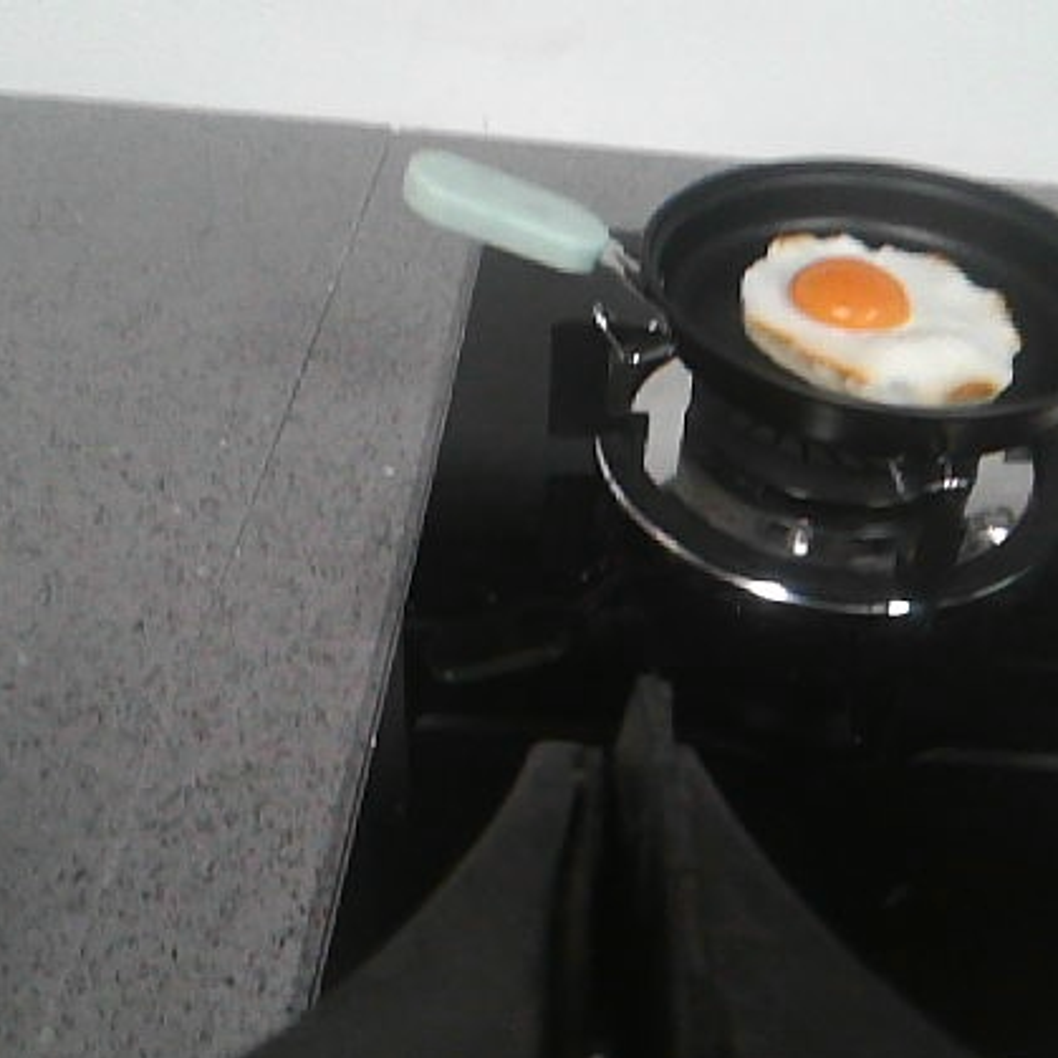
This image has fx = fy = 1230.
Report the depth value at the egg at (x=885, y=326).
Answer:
40.8 centimeters
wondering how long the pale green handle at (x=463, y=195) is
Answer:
6.3 centimeters
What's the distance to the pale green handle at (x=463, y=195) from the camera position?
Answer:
37.0 centimeters
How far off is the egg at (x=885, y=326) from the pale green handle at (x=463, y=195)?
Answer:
14.3 centimeters
